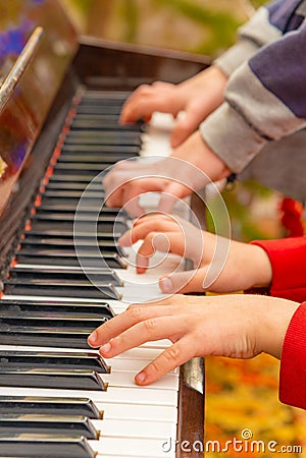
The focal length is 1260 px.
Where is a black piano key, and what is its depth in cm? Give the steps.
Location: (61, 288)
Opposite edges: (4, 285), (119, 294)
Apparent span = √((119 - 4)² + (294 - 285)²) = 115 px
Physical span ≈ 8.1 cm
Depth = focal length × physical span / apparent span = 1260 × 8.1 / 115 = 88.7 cm
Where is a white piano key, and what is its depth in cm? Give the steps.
Location: (134, 428)
Opposite edges: (93, 424), (175, 430)
Apparent span = √((175 - 93)² + (430 - 424)²) = 82 px
Physical span ≈ 4.9 cm
Depth = focal length × physical span / apparent span = 1260 × 4.9 / 82 = 75.3 cm
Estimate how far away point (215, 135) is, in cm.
106.4
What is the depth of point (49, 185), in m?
1.052
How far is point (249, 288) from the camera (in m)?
0.933
